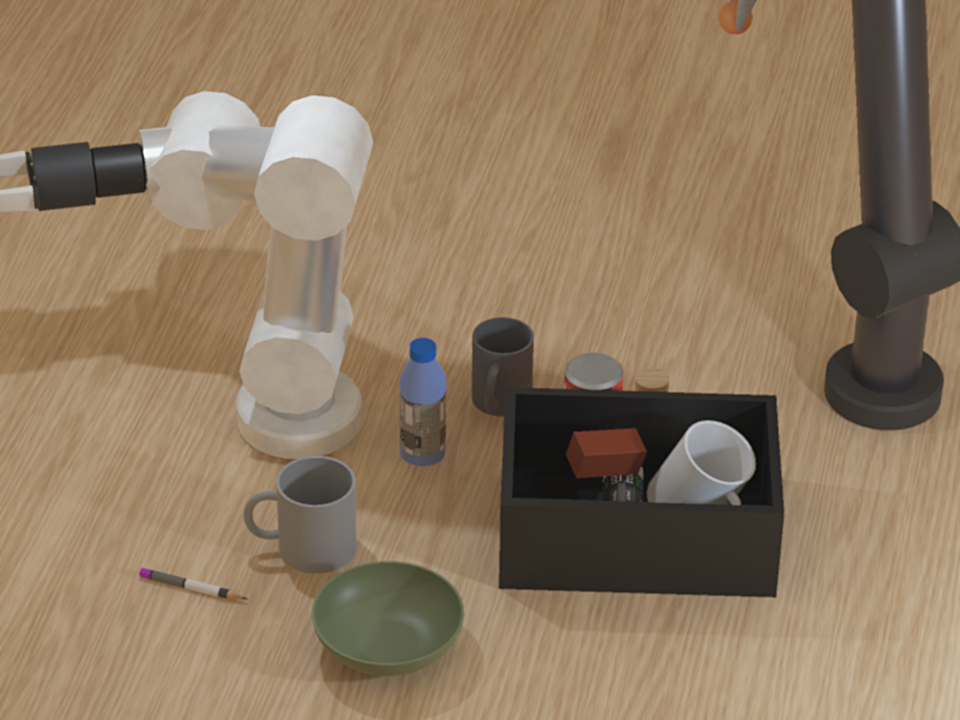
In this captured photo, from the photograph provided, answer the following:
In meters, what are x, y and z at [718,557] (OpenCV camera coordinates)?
(0.255, 0.211, 3.301)

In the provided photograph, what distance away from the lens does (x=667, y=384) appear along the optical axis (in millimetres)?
3524

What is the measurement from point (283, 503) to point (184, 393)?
1.092 feet

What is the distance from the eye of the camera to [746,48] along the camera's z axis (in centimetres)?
420.1

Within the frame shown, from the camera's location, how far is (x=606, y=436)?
11.072ft

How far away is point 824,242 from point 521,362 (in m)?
0.519

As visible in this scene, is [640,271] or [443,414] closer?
[443,414]

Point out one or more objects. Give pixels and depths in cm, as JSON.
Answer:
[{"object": "bowl", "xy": [388, 617], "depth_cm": 329.5}, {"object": "ball", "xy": [731, 18], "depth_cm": 358.6}]

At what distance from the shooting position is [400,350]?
3667 millimetres

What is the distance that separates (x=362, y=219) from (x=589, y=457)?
65.3 centimetres

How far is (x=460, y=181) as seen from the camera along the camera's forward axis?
3.944 metres

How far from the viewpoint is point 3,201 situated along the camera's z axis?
340.4 cm

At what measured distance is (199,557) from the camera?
3374 mm

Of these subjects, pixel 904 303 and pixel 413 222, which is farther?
pixel 413 222

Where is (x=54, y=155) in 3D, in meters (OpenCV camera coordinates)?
(-0.472, -0.227, 3.428)

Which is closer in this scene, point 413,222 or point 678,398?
point 678,398

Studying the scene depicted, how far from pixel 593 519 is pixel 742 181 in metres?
0.815

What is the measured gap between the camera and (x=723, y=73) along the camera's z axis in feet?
13.619
